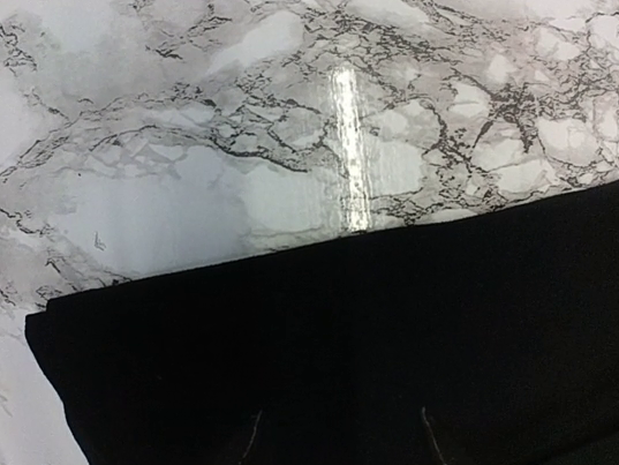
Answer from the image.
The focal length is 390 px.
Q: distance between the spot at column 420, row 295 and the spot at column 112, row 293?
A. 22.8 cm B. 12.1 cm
B

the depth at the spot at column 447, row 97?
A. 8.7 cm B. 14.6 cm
B

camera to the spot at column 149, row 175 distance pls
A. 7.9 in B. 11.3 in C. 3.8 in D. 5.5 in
D

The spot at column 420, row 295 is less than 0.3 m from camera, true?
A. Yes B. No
A

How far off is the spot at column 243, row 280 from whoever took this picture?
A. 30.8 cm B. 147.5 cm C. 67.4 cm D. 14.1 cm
D

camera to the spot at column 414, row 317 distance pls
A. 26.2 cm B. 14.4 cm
B

